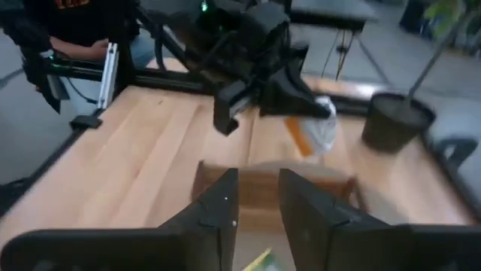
[request] find the forward offset of the sachet seen at (312, 131) from the fingertips along the gripper's axis
(A) 7.2 in
(B) 3.9 in
[reply] A
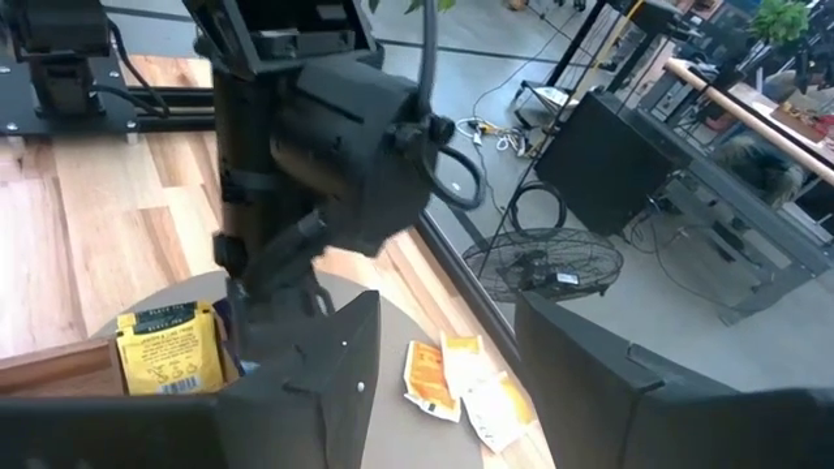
[request] find the forward offset of the yellow sachet from the fingertips along the gripper's axis
(A) 7.3 in
(B) 2.0 in
(C) 3.8 in
[reply] A
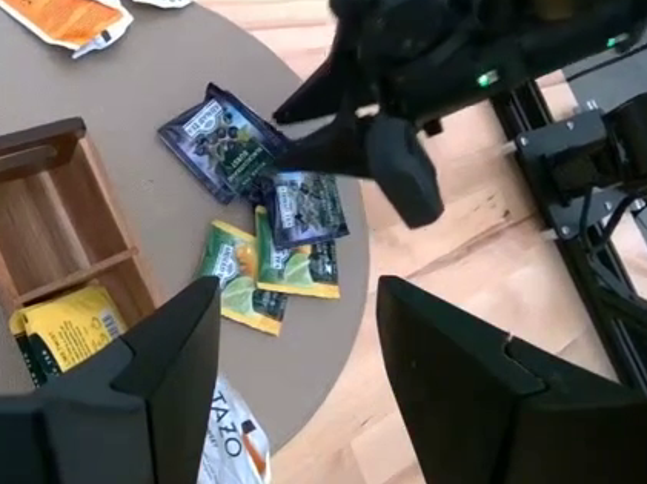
[request] find the forward offset of the wooden tray seen at (45, 248) from the fingertips along the gripper's axis
(A) 7.3 in
(B) 14.6 in
(C) 3.6 in
[reply] A
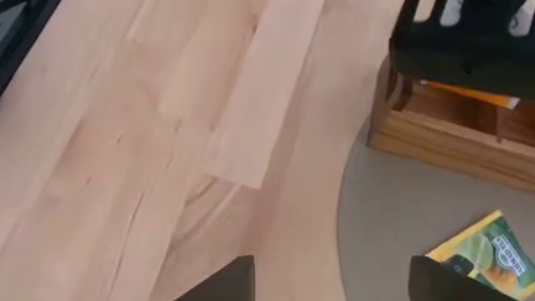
[request] find the forward offset of the yellow-green sachets seen at (487, 258) from the fingertips along the gripper's axis
(A) 6.7 in
(B) 3.8 in
(C) 12.0 in
[reply] A
